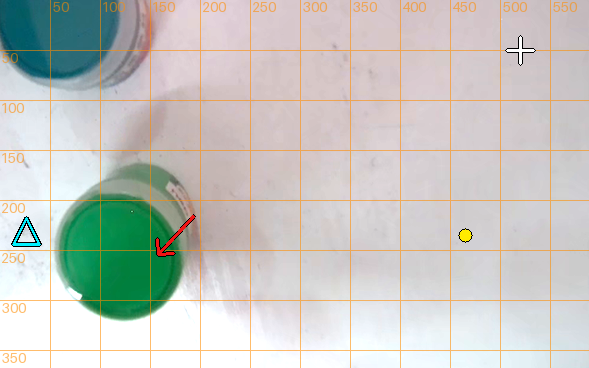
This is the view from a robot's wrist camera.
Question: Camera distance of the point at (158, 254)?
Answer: Its depth is about 3.8 in.

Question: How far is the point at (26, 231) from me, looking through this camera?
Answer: 4.7 in or so.

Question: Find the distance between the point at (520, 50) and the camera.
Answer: Roughly 5.3 in.

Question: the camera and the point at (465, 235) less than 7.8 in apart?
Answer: Yep

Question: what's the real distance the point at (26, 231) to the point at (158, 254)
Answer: About 2.4 in, straight-line.

